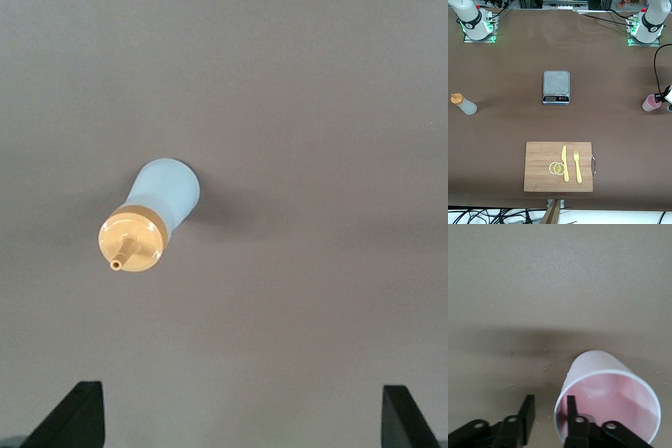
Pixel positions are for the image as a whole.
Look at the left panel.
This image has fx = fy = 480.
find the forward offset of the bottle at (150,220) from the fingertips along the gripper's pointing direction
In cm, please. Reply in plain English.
It's 22.8cm.
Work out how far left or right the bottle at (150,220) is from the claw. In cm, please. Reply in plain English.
9.1cm left, approximately.
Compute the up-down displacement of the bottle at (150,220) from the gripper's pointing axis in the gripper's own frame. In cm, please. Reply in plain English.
That's 3.5cm up, gripper frame.
